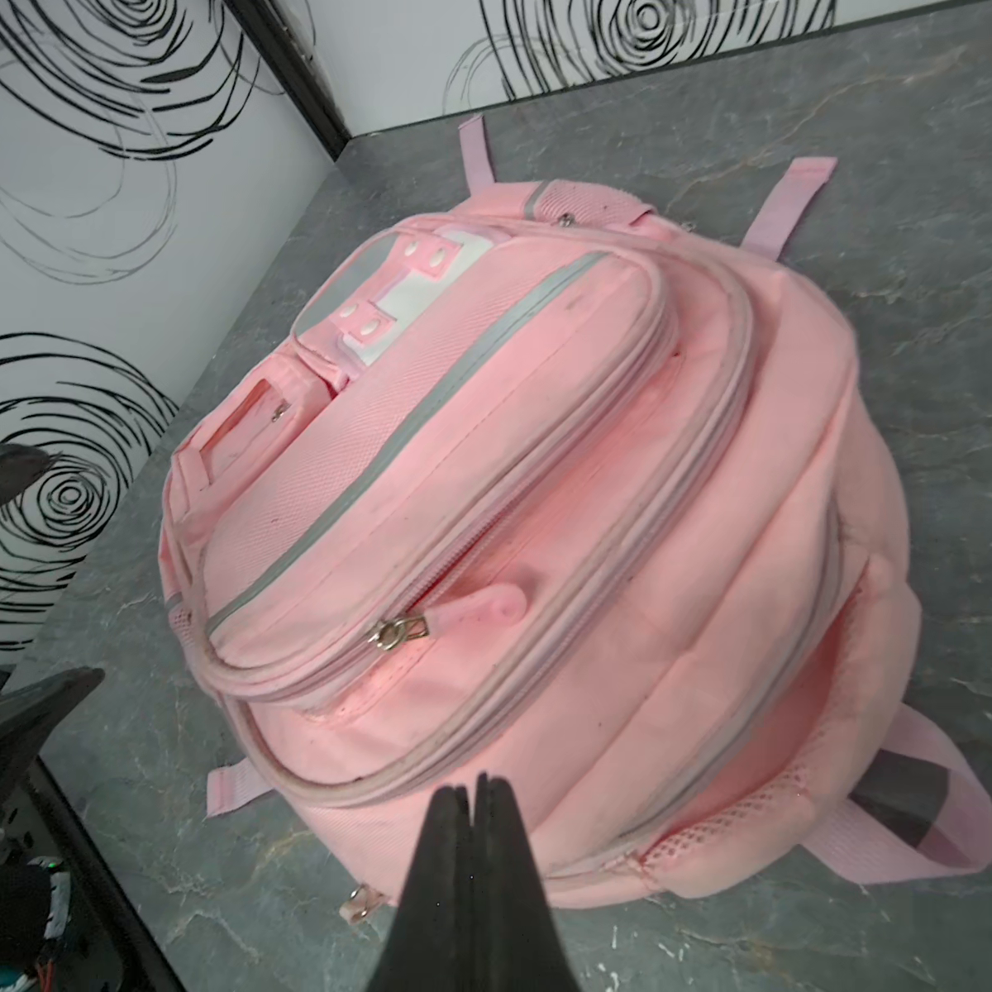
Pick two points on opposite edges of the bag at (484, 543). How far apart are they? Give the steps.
Real span ≈ 29.2 cm
Edge pixels: (169, 610), (890, 459)
Span in the image = sqrt((890 - 169)^2 + (610 - 459)^2) = 737 px
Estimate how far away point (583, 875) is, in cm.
19.5
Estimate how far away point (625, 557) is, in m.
0.171
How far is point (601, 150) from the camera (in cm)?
46.9
